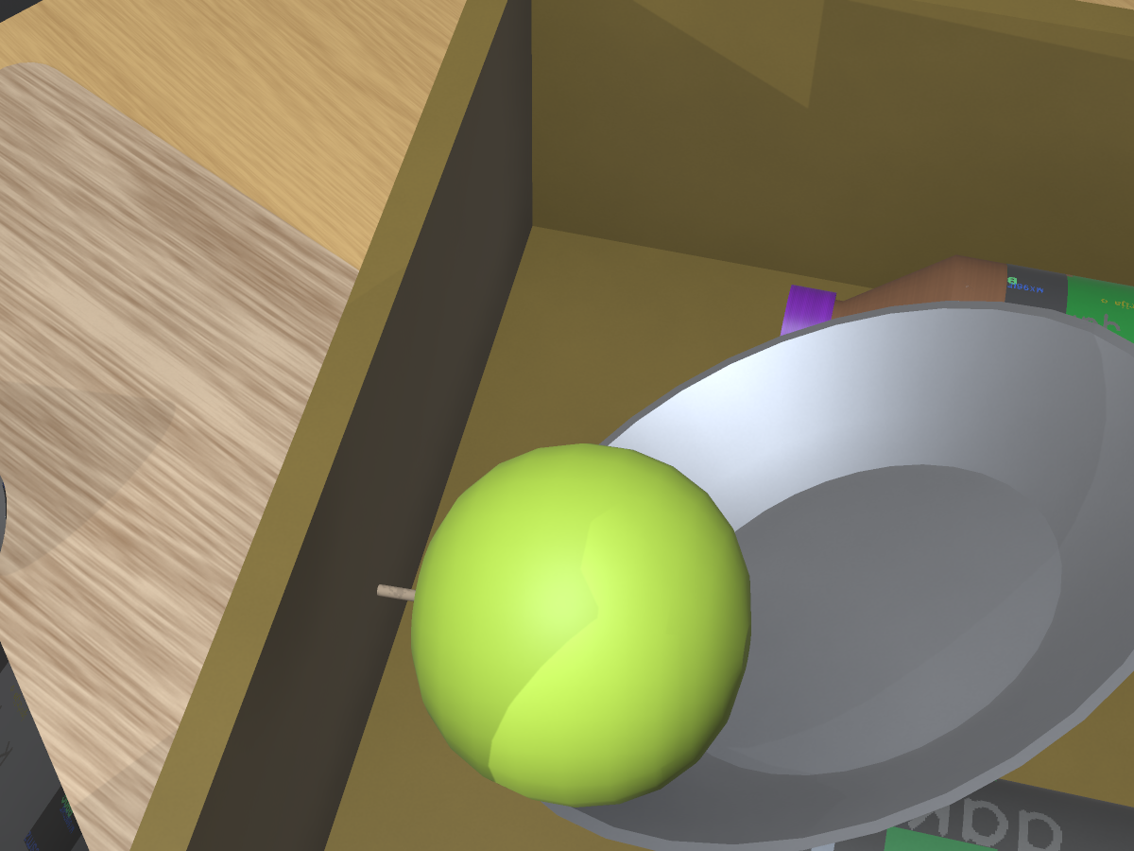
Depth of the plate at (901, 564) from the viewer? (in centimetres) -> 46.1cm
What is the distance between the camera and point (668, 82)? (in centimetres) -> 57.8cm
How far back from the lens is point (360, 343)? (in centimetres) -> 46.1cm
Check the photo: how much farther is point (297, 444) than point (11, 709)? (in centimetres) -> 9.2cm
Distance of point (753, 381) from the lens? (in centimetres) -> 51.2cm
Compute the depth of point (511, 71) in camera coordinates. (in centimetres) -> 55.6cm
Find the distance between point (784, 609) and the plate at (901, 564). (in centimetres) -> 2.9cm
